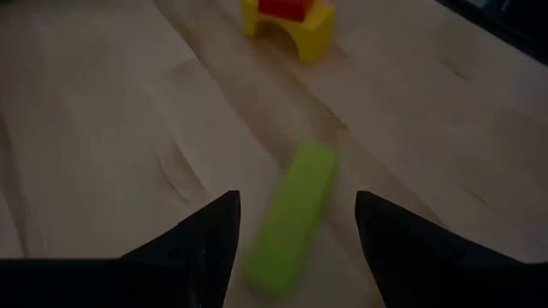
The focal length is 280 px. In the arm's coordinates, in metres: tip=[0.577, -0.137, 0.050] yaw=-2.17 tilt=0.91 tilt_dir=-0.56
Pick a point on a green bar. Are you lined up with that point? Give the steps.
Green bar: at (294, 213)
Where the gripper would land if lowered vertically: (301, 224)
Offset right in the image ≈ -0.003 m
Offset up in the image ≈ 0.006 m
Image right, in the arm's axes = (cos(yaw), sin(yaw)) = (cos(-2.17), sin(-2.17)) = (-0.564, -0.826)
Image up, in the arm's axes = (-sin(yaw), cos(yaw)) = (0.826, -0.564)
Move = offset right × image right + offset up × image up = -0.003 × (-0.564, -0.826) + 0.006 × (0.826, -0.564) = (0.007, -0.001) m
Goal = tip + move = (0.577, -0.137) + (0.007, -0.001) = (0.584, -0.138) m
Length of the move = √(0.007² + (-0.001)²) = 0.007 m
Lined up (within 0.02 m)? 0.007 < 0.02, so yes
